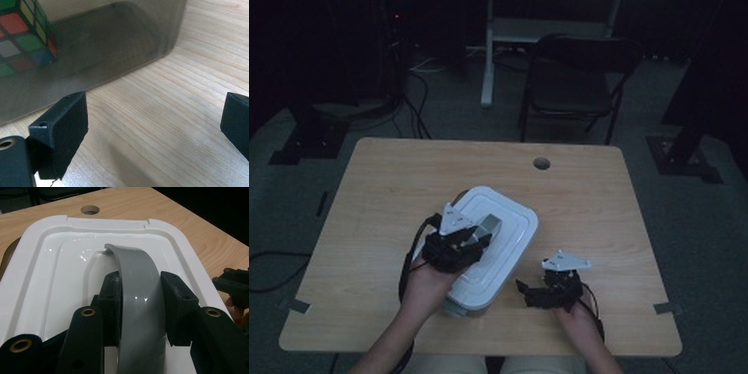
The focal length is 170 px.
the box wall at pixel (113, 43)-the colourful puzzle cube at pixel (9, 35) closer to camera = the colourful puzzle cube
the point at (30, 34) distance from viewpoint = 92 mm
3D dist the point at (47, 55) to the colourful puzzle cube at pixel (9, 35) = 22 mm
the point at (47, 55) z distance from camera = 107 mm
which nearer the point at (61, 41) vs the point at (135, 34) = the point at (61, 41)
camera depth of the point at (215, 132) = 117 mm
